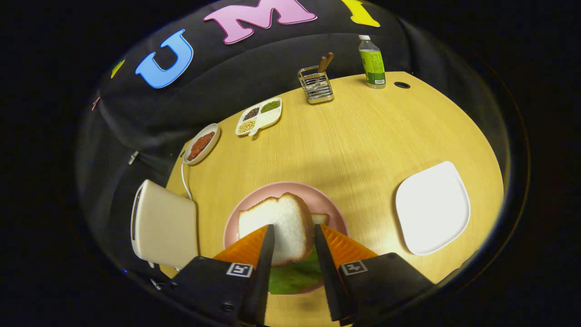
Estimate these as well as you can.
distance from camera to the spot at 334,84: 16.9 in
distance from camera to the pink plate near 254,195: 9.5 in
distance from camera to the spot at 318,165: 10.3 in
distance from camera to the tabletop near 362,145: 9.7 in
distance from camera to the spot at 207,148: 17.6 in
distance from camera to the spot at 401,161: 7.8 in
